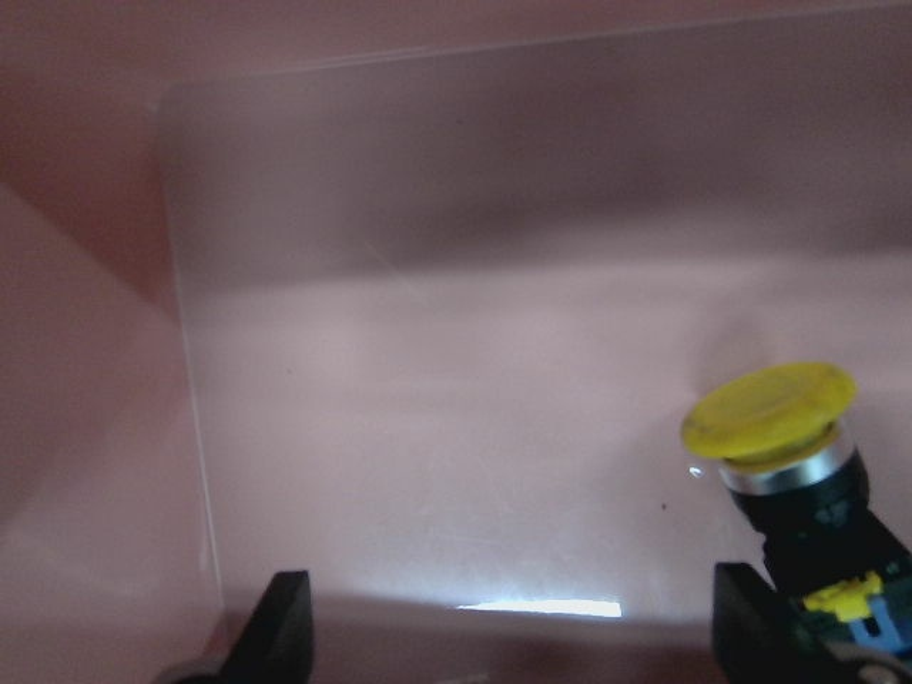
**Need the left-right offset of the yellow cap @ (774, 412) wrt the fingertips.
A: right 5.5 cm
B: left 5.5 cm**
A

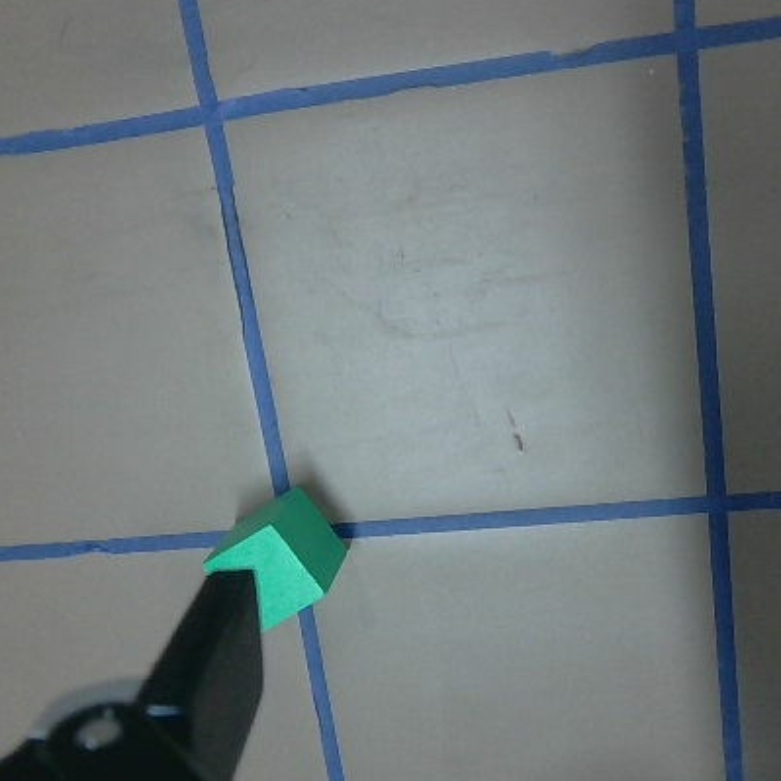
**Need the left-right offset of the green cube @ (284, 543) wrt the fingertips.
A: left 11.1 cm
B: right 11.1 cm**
A

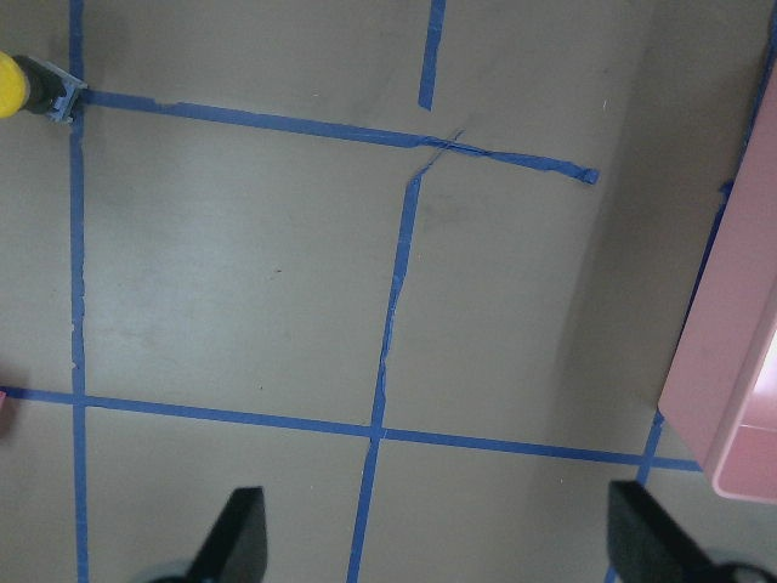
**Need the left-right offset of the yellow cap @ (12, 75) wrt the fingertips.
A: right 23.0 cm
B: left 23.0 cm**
B

